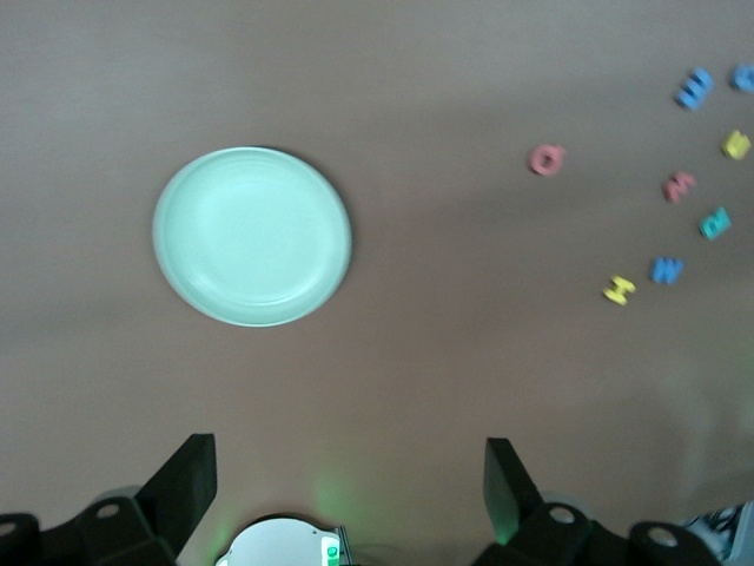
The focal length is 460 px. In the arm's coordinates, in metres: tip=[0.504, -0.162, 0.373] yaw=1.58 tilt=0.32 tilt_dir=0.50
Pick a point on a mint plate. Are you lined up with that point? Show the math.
Mint plate: pixel (253, 236)
Going straight down, the gripper lands at: (317, 224)
Gap right in the image ≈ -0.071 m
Gap up in the image ≈ -0.009 m
Image right, in the arm's axes = (cos(yaw), sin(yaw)) = (cos(1.58), sin(1.58)) = (-0.009, 1.000)
Image up, in the arm's axes = (-sin(yaw), cos(yaw)) = (-1.000, -0.009)
Move = gap right × image right + gap up × image up = -0.071 × (-0.009, 1.000) + (-0.009) × (-1.000, -0.009) = (0.010, -0.071) m
New position = tip + move = (0.504, -0.162) + (0.010, -0.071) = (0.514, -0.233) m
Length of the move = √(0.010² + (-0.071)²) = 0.072 m
Lined up (within 0.02 m)? 0.072 ≥ 0.02, so no
